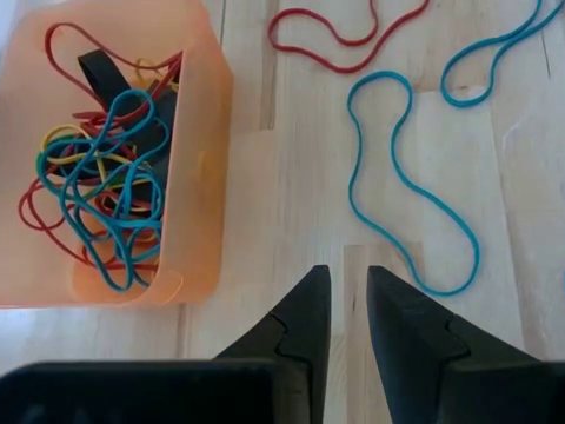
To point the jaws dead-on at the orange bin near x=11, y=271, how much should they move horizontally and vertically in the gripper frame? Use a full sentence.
The sideways and vertical offset from the gripper's axis to the orange bin near x=11, y=271 is 0.189 m to the left and 0.051 m down.
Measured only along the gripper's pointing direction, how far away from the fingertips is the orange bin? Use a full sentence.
Along the tool axis, the orange bin sits beyond the tool tip by 0.100 m.
